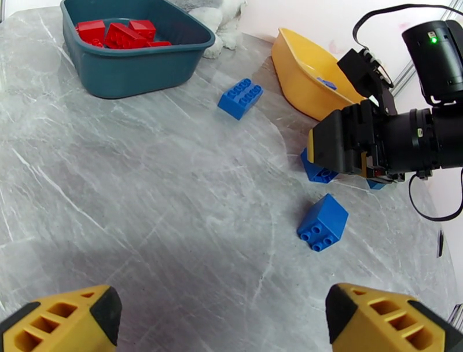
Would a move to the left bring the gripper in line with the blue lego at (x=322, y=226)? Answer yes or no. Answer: no
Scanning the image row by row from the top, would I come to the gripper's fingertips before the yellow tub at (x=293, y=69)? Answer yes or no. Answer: No.
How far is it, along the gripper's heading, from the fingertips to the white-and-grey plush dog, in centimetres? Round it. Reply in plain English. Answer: I'd say 32 centimetres.
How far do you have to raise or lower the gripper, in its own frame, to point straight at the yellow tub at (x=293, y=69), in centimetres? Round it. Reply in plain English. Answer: The gripper should go 8 centimetres up.
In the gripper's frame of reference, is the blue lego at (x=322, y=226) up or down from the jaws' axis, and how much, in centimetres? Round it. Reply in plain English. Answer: It's 4 centimetres down in the gripper's frame.
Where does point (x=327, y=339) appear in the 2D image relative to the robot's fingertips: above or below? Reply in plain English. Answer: In the 2D image, point (x=327, y=339) is below the robot's fingertips.
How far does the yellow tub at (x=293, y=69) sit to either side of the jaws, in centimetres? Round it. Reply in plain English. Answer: It comes to 10 centimetres to the right.
